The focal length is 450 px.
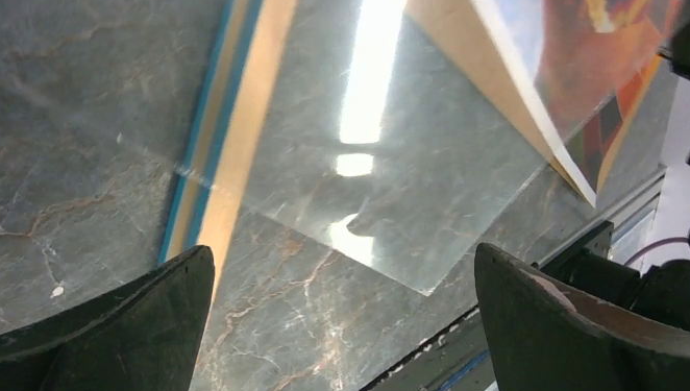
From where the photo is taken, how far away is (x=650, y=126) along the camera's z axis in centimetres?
57.8

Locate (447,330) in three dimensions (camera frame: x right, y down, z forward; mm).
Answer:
(86, 113, 378)

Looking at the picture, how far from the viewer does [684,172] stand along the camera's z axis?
66.1 cm

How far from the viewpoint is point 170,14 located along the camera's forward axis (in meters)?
0.168

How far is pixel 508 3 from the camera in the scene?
0.293 m

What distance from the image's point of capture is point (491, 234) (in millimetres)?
378

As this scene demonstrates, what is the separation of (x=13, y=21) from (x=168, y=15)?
0.049 metres

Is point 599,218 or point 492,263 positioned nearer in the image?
point 492,263

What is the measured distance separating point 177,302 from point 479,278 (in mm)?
90

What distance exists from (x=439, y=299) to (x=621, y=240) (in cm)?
41.5

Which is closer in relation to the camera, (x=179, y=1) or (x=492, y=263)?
(x=492, y=263)

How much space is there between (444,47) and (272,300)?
17.6cm

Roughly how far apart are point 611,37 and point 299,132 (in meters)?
0.343

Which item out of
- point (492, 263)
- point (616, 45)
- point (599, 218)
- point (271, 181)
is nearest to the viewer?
point (492, 263)

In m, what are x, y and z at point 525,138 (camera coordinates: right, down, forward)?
(0.146, -0.046, 0.363)

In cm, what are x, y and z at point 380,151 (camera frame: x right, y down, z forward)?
(2.1, -2.5, 26.3)

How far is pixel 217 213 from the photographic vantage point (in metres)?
0.185

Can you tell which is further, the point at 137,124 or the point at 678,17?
the point at 678,17

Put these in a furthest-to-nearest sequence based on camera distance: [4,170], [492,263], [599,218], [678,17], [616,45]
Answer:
1. [599,218]
2. [616,45]
3. [678,17]
4. [4,170]
5. [492,263]

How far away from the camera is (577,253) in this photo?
0.501 metres

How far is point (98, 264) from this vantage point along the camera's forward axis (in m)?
0.177

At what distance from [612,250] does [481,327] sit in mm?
308

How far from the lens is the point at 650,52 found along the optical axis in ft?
1.560
